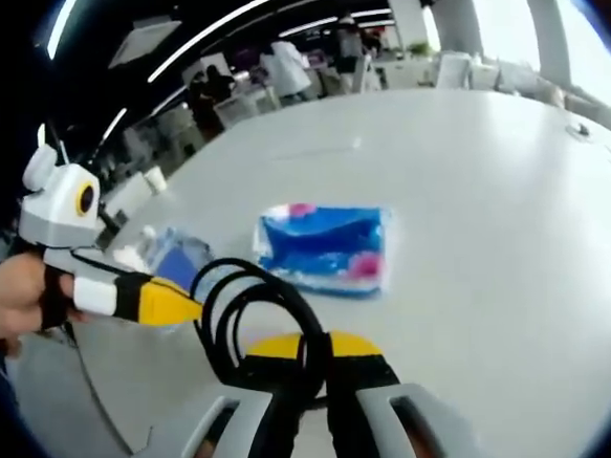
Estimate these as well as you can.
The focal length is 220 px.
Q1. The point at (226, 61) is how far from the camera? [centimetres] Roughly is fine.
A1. 339

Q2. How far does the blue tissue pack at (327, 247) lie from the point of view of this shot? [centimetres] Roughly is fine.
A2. 21

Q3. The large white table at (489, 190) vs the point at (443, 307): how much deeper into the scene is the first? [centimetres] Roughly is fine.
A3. 7

